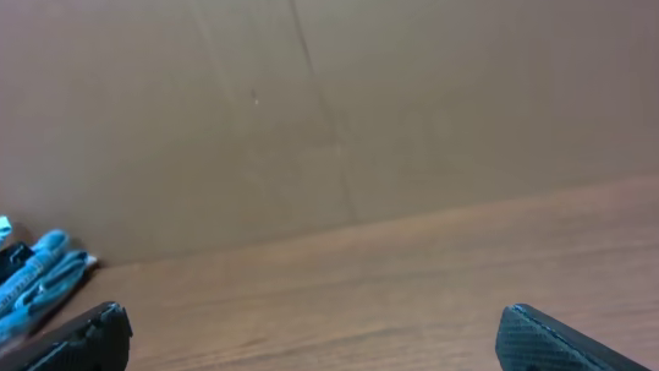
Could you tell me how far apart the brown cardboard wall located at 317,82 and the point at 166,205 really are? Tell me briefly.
Best guess: 36.0 centimetres.

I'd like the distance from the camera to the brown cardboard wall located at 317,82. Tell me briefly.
Its depth is about 58.8 centimetres.

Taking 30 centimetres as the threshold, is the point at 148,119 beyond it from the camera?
Yes

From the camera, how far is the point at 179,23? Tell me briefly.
The point at 179,23 sits about 58.6 centimetres away.

